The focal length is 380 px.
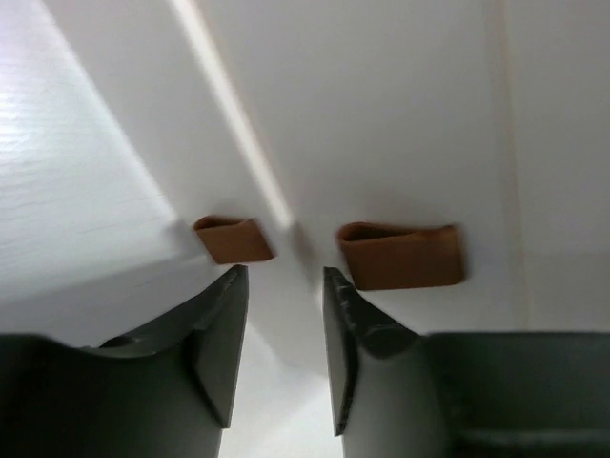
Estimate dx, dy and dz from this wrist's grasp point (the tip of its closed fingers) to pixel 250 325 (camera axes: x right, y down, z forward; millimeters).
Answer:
(-23, 39, 76)

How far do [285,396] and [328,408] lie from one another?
0.06 meters

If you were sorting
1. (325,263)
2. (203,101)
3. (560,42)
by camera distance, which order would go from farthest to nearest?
(325,263)
(203,101)
(560,42)

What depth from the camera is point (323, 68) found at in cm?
9.3

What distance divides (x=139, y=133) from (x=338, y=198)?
0.09 meters

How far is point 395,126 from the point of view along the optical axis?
3.65 inches

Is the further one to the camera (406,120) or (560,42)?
(406,120)

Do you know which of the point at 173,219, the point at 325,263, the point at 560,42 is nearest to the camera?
the point at 560,42

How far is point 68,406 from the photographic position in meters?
0.04

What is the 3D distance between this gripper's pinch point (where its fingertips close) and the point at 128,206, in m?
0.08

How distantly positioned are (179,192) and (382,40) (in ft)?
0.38

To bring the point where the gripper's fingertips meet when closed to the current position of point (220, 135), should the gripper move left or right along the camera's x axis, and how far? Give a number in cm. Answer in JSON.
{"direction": "left", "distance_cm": 2.1}

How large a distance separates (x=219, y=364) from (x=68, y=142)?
111mm

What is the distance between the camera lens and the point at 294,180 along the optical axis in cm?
12.5

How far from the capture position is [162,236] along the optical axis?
0.592 feet

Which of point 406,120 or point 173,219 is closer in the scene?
point 406,120

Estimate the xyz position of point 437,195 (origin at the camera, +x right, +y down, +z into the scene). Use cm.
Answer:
(3.7, -1.0, 9.8)

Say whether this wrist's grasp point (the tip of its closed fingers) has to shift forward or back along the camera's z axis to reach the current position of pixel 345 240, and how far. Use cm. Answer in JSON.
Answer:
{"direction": "back", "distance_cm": 2.8}

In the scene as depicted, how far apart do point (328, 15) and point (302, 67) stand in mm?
15

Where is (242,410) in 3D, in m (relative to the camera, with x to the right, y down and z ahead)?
(-0.034, 0.110, 0.231)

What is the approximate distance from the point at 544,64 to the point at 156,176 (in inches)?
5.83

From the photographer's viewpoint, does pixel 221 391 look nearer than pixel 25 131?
Yes

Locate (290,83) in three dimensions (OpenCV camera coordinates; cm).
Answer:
(-0.2, -4.1, 10.2)

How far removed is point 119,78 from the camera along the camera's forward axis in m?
0.14

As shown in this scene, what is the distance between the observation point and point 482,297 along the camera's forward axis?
0.11 meters

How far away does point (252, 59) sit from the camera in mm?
103

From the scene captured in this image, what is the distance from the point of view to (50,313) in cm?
14.9
